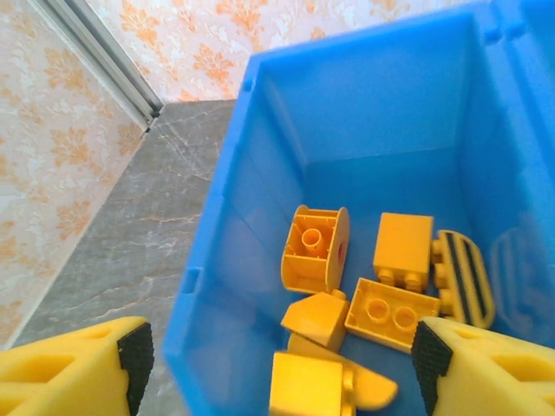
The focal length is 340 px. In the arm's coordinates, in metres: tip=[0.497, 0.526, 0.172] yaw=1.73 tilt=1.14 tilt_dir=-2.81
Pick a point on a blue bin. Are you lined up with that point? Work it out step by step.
Blue bin: at (277, 112)
Where the gripper would land if lowered vertically: (351, 389)
Error right in the picture ≈ -0.026 m
Error up in the picture ≈ 0.183 m
Picture right, in the arm's axes = (cos(yaw), sin(yaw)) = (cos(1.73), sin(1.73)) = (-0.159, 0.987)
Picture up, in the arm's axes = (-sin(yaw), cos(yaw)) = (-0.987, -0.159)
Move = error right × picture right + error up × picture up = -0.026 × (-0.159, 0.987) + 0.183 × (-0.987, -0.159) = (-0.176, -0.055) m
Target = tip + move = (0.497, 0.526) + (-0.176, -0.055) = (0.321, 0.471) m
Length of the move = √((-0.176)² + (-0.055)²) = 0.184 m
Lined up (within 0.02 m)? 0.184 ≥ 0.02, so no
